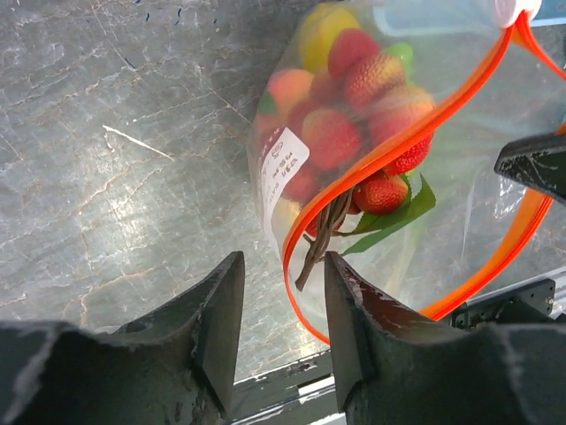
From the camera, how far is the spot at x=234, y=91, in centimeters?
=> 34.1 centimeters.
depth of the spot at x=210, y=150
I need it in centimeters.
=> 35.0 centimeters.
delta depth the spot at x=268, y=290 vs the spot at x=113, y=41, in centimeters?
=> 11.8 centimeters.
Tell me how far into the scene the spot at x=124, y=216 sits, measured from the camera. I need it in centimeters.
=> 34.3 centimeters.
